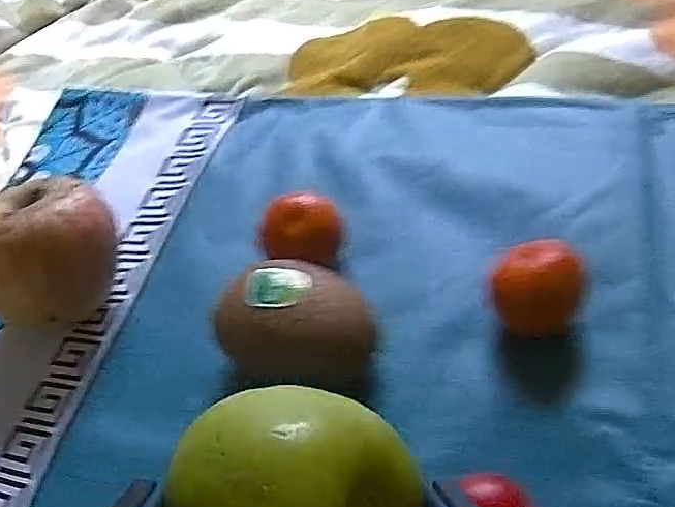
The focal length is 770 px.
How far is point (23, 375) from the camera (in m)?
0.340
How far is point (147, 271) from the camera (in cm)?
36.4
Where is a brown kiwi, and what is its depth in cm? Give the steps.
Pixel: (292, 320)
Edge pixels: (214, 315), (376, 330)
Size in pixels = sqrt((376 - 214)^2 + (330 - 315)^2) = 163 px
Actual size: about 6.1 cm
Distance = focal length * actual size / size in pixels = 770 * 6.1 / 163 = 28.8 cm
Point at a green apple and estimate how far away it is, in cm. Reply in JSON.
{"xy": [292, 498], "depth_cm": 12.1}
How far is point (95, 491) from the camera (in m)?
0.292
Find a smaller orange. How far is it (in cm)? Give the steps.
Pixel: (539, 282)
Edge pixels: (538, 240), (538, 337)
Size in pixels = 337 - 240 = 97 px
Actual size: about 3.6 cm
Distance = focal length * actual size / size in pixels = 770 * 3.6 / 97 = 28.6 cm
